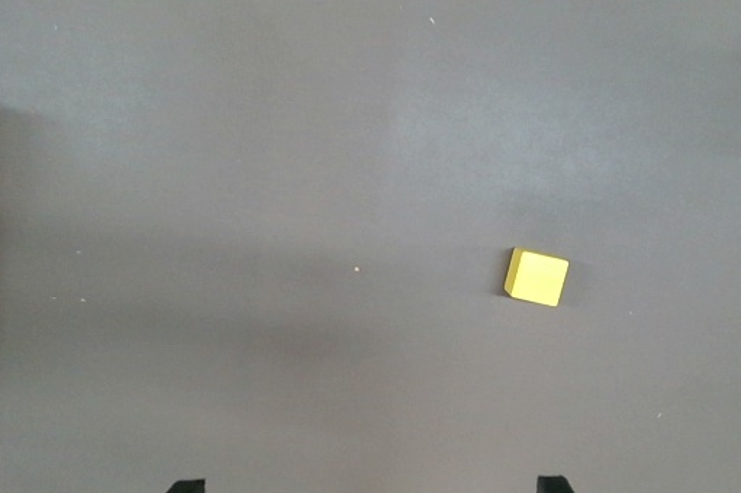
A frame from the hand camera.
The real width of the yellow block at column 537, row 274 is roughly 5.6 centimetres.
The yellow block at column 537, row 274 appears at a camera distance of 58.0 centimetres.
